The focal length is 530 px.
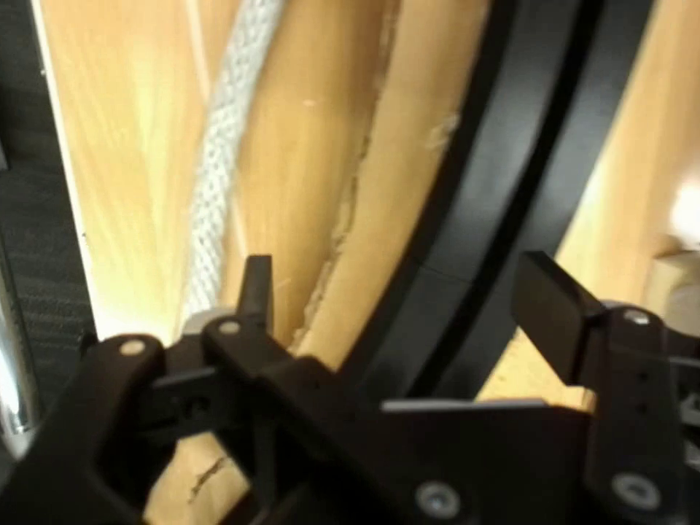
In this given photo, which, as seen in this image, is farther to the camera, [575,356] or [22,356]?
[22,356]

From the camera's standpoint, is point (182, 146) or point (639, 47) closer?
point (639, 47)

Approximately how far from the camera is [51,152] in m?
0.978

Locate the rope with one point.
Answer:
(218,160)

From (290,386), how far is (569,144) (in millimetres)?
183

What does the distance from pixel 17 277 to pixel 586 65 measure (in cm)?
110.8

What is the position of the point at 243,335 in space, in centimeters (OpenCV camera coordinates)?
(-2.3, 1.6, 11.3)

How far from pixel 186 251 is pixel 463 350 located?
5.57 inches

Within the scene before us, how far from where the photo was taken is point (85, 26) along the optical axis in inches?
8.60

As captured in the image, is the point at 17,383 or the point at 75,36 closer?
the point at 75,36

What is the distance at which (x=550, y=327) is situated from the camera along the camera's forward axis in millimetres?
148

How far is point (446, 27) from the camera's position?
0.214 meters

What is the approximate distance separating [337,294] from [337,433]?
15.8 cm

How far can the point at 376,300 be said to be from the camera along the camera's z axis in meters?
0.244

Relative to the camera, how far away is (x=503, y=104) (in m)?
0.212

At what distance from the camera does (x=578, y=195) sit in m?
0.235

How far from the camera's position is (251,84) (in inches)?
9.46

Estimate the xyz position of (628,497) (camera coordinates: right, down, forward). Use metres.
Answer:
(0.036, 0.030, 0.071)
